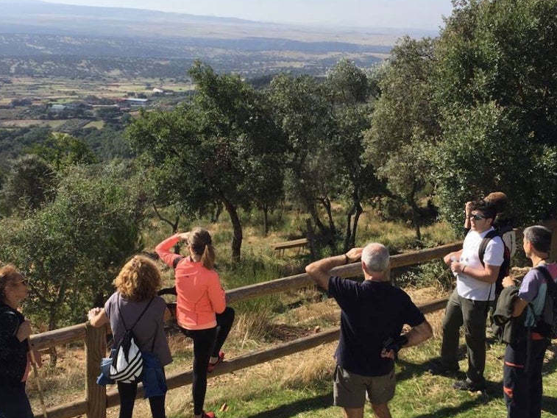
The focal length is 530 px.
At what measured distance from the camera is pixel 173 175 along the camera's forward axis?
64.6 ft

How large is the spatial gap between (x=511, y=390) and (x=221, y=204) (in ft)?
57.4

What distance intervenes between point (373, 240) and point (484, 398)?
725 inches

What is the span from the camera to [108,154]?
6289 cm

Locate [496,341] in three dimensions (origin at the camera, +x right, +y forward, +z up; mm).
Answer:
(2756, 6771, -1670)

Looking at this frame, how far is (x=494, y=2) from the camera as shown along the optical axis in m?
11.7

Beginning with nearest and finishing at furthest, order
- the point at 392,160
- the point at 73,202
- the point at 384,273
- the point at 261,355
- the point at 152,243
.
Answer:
the point at 384,273 < the point at 261,355 < the point at 73,202 < the point at 392,160 < the point at 152,243

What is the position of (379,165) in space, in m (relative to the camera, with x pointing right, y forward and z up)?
(3.46, 18.20, 1.48)

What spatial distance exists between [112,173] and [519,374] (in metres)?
22.3

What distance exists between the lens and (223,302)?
4.49 metres

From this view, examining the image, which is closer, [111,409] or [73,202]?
[111,409]

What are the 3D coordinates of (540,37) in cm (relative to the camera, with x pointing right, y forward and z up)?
(484, 978, 318)

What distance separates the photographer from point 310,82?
2095 cm

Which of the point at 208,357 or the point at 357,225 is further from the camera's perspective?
the point at 357,225

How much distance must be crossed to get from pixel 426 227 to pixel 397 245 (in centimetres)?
488

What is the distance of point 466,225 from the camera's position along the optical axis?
5.53 meters

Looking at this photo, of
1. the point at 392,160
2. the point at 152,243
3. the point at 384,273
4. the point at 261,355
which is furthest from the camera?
the point at 152,243

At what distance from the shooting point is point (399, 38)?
58.6 ft

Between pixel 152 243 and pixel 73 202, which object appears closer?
pixel 73 202

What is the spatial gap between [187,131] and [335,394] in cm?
1702

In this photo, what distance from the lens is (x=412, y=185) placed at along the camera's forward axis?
54.4 ft

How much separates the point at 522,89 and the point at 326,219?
1807 cm

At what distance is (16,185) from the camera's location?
35.3 meters
